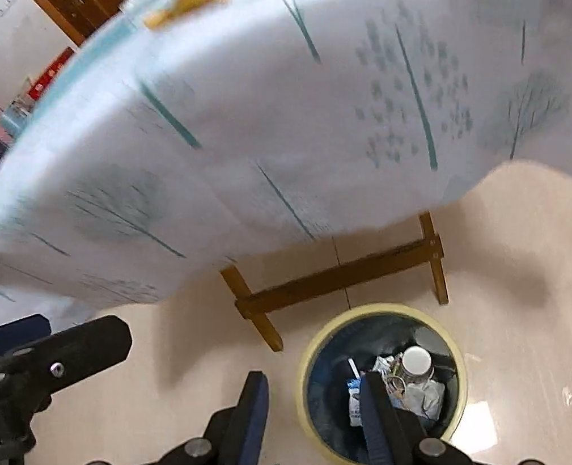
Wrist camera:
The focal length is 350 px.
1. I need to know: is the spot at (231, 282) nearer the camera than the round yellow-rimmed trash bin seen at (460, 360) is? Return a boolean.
false
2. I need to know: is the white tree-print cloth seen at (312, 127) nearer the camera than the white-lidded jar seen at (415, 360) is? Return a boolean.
true
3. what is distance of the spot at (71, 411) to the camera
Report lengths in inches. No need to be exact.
38 in
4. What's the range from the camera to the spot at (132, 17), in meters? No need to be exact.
0.41 m
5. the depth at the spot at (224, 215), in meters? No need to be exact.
0.26 m
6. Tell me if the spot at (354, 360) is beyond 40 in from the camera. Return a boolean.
false
